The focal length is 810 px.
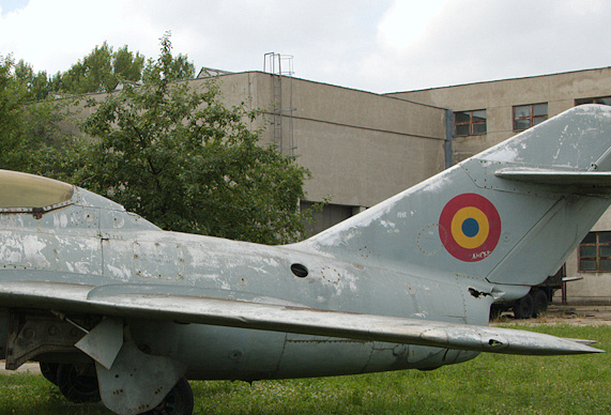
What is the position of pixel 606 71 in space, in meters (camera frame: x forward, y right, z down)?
(47.05, 15.76, -7.18)

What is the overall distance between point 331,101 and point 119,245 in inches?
1248

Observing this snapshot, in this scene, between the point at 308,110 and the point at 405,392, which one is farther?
the point at 308,110

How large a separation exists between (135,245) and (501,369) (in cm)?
811

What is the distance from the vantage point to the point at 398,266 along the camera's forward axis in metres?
10.1

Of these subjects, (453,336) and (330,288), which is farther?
(330,288)

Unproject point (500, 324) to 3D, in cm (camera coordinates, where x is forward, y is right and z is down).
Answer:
(3137, 708, 437)

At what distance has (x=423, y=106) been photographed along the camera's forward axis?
46570 millimetres

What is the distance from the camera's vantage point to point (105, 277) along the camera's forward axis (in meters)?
8.33

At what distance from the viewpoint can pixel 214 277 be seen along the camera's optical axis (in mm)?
8774

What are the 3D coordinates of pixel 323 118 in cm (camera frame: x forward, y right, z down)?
(3920, 76, -417)

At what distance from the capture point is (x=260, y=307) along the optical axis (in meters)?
7.60

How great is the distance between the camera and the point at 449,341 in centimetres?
668

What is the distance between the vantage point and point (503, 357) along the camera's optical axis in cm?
1660

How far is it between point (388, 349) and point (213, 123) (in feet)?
35.9

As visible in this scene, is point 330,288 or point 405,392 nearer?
point 330,288

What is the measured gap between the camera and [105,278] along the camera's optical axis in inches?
328

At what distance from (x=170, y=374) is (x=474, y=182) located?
14.8 feet

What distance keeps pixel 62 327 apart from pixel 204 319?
1879mm

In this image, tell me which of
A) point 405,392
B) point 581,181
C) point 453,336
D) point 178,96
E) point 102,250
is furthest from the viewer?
point 178,96

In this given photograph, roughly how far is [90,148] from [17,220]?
983 centimetres

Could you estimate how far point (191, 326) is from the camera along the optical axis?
333 inches

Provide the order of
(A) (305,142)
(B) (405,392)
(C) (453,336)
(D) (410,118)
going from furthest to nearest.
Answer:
(D) (410,118) → (A) (305,142) → (B) (405,392) → (C) (453,336)
